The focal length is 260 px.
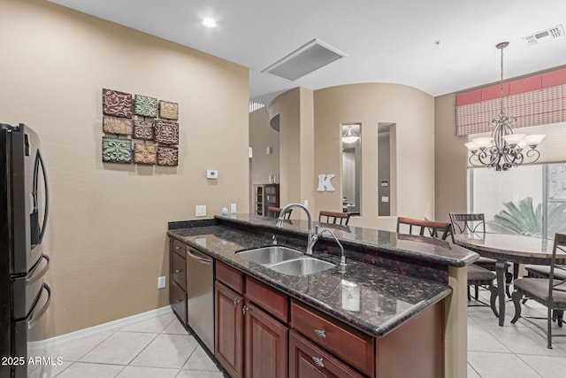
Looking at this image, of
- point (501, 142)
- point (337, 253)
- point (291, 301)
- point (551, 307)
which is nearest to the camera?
point (291, 301)

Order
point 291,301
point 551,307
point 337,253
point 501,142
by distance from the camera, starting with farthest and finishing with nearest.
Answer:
1. point 501,142
2. point 551,307
3. point 337,253
4. point 291,301

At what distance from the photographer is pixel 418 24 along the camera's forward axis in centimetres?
279

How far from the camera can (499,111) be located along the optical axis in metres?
4.23

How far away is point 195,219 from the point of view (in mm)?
3209

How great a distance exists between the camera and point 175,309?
2.84m

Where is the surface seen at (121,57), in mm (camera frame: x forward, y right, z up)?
(2715, -1661, 1356)

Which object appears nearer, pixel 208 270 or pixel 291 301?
pixel 291 301

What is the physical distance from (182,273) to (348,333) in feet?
6.44

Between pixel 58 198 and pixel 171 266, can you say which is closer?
pixel 58 198

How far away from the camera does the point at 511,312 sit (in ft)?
9.88

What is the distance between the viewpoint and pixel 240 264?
5.64 feet

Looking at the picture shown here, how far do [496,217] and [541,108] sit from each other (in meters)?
1.75

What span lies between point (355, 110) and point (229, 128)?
229cm

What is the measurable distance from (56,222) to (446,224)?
128 inches

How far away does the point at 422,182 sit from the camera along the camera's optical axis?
191 inches

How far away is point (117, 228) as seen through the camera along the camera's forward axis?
8.77 feet

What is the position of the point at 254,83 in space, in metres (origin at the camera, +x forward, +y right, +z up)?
(4.34, -0.47, 1.73)

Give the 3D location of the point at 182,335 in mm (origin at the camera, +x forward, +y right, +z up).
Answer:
(2498, -950, -1390)

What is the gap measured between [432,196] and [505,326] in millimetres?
2713

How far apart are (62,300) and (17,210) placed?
1372mm

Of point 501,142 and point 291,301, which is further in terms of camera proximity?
point 501,142

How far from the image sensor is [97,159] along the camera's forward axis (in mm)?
2561
